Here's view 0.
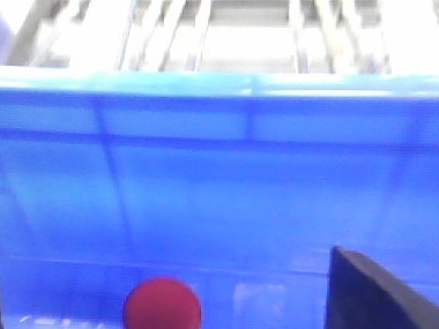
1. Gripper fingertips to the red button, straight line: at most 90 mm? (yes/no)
No
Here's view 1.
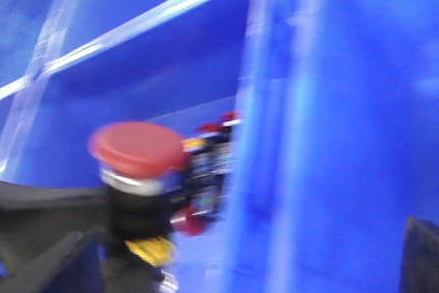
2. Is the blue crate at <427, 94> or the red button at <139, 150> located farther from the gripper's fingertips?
The blue crate
